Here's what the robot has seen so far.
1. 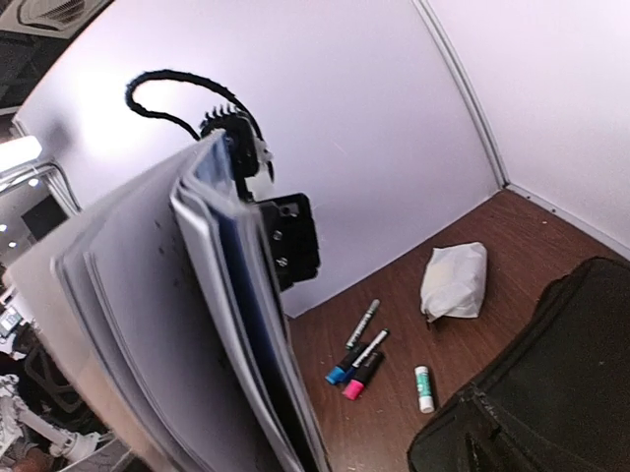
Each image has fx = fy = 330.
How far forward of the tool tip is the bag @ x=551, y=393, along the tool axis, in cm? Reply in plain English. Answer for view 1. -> Approx. 13.6 cm.
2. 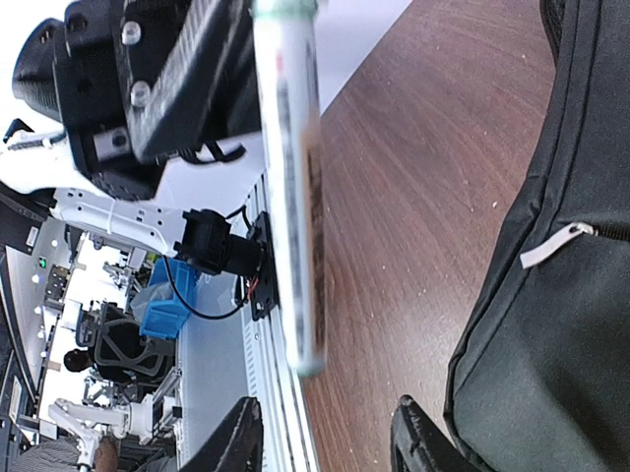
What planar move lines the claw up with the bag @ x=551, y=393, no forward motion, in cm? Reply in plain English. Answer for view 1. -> Needs 27.4 cm right and 20.8 cm down to point at the bag @ x=551, y=393.
